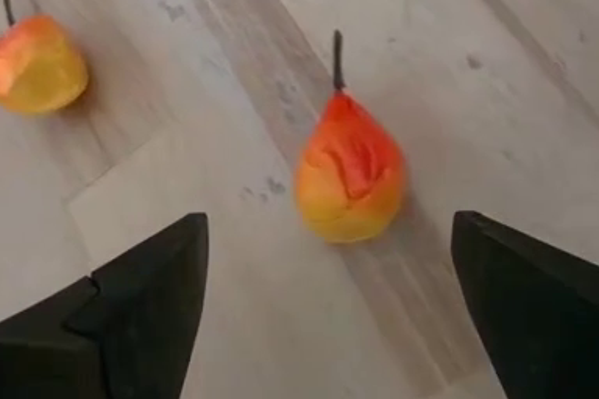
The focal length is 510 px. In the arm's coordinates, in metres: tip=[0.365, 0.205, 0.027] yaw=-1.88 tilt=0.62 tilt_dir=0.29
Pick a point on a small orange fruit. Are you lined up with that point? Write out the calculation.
Small orange fruit: pixel (33, 66)
Spot straight below the gripper: (334, 230)
Error right in the picture ≈ -0.090 m
Error up in the picture ≈ 0.047 m
Picture right, in the arm's axes = (cos(yaw), sin(yaw)) = (cos(-1.88), sin(-1.88)) = (-0.304, -0.953)
Picture up, in the arm's axes = (-sin(yaw), cos(yaw)) = (0.953, -0.304)
Move = error right * picture right + error up * picture up = -0.090 * (-0.304, -0.953) + 0.047 * (0.953, -0.304) = (0.072, 0.071) m
New position = tip + move = (0.365, 0.205) + (0.072, 0.071) = (0.437, 0.276) m
Length of the move = sqrt(0.072^2 + 0.071^2) = 0.101 m
Lined up (within 0.02 m)? 0.101 >= 0.02, so no
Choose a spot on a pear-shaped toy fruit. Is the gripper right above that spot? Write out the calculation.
Pear-shaped toy fruit: pixel (351, 164)
Spot straight below the gripper: (334, 230)
Error right in the picture ≈ 0.004 m
Error up in the picture ≈ 0.014 m
Picture right, in the arm's axes = (cos(yaw), sin(yaw)) = (cos(-1.88), sin(-1.88)) = (-0.304, -0.953)
Picture up, in the arm's axes = (-sin(yaw), cos(yaw)) = (0.953, -0.304)
Move = error right * picture right + error up * picture up = 0.004 * (-0.304, -0.953) + 0.014 * (0.953, -0.304) = (0.012, -0.008) m
New position = tip + move = (0.365, 0.205) + (0.012, -0.008) = (0.377, 0.197) m
Length of the move = sqrt(0.012^2 + (-0.008)^2) = 0.014 m
Lined up (within 0.02 m)? 0.014 < 0.02, so yes
